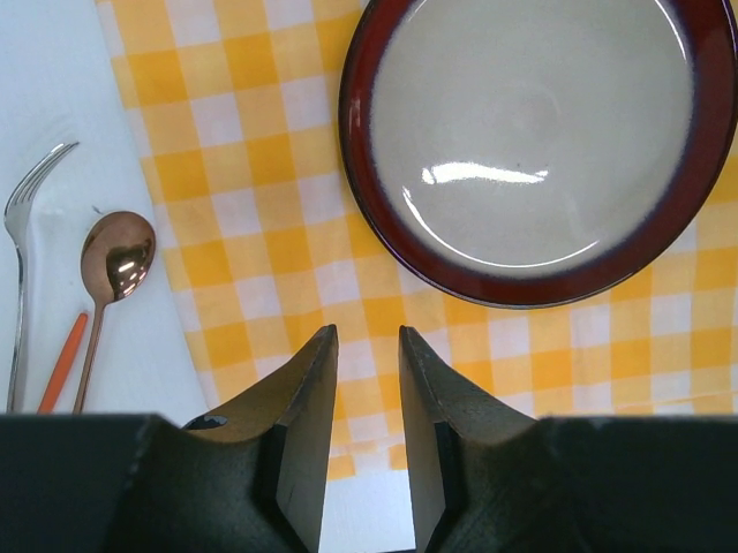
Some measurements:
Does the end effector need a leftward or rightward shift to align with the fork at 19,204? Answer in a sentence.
To bring the tool in line with the fork at 19,204, nudge it left.
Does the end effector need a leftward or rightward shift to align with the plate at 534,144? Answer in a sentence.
To bring the tool in line with the plate at 534,144, nudge it right.
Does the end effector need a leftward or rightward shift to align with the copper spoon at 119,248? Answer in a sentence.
To bring the tool in line with the copper spoon at 119,248, nudge it left.
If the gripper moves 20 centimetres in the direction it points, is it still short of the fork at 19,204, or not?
no
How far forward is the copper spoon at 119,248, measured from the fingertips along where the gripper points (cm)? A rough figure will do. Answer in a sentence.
The copper spoon at 119,248 lies ahead of the gripper tips, along the gripper axis, by 10 centimetres.
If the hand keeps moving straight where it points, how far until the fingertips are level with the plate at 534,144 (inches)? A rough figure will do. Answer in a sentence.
In the pointing direction, the distance still to close between the jaws and the plate at 534,144 is 5 inches.
